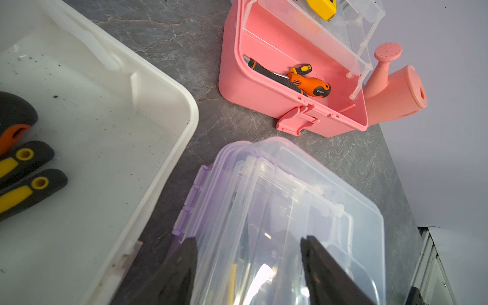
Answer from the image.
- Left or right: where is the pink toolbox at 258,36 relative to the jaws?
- Right
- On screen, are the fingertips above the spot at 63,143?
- No
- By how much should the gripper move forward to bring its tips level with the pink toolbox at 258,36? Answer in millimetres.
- Around 291 millimetres
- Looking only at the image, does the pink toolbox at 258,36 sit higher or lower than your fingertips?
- Higher
